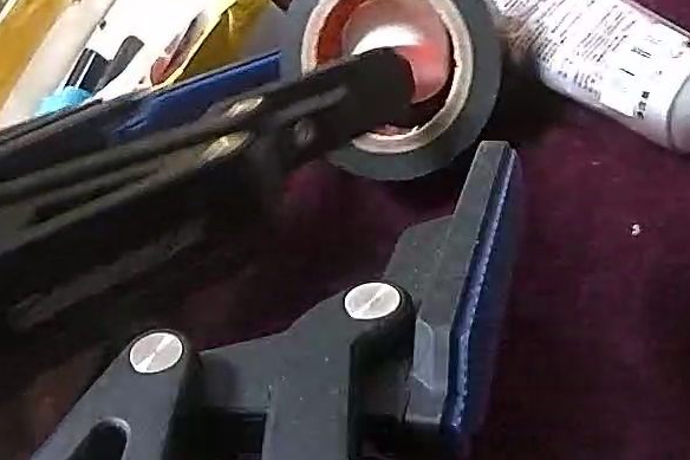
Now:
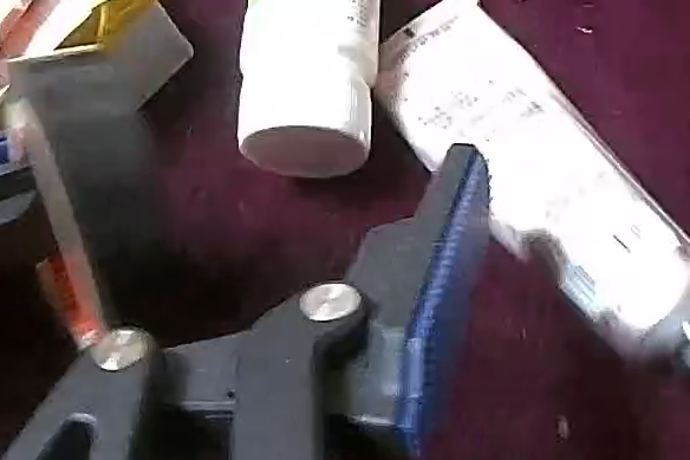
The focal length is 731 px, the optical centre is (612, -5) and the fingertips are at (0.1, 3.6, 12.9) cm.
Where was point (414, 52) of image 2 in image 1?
out of view
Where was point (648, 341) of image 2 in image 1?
[674, 114]
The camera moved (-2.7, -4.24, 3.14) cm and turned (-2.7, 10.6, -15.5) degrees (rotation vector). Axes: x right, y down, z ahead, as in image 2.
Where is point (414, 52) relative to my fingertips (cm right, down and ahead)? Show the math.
In image 1: out of view, so can't triangulate
Estimated depth ≈ 17.4 cm
Right of the camera ≈ -4.9 cm
Down from the camera ≈ 1.4 cm
From the fingertips = (right, down, depth) - fingertips = (-4.9, 1.4, 17.4) - (0.1, 3.6, 12.9) = (-5.0, -2.2, 4.5) cm
Between the fingers? no
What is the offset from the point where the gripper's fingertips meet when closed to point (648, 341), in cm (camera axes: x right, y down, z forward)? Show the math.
In image 1: (674, 114)
Lens distortion: too large to triangulate
Estimated depth ≈ 12.1 cm
Right of the camera ≈ 0.6 cm
Down from the camera ≈ 6.2 cm
From the fingertips = (right, down, depth) - fingertips = (0.6, 6.2, 12.1) - (0.1, 3.6, 12.9) = (0.5, 2.6, -0.8) cm
Between the fingers? no
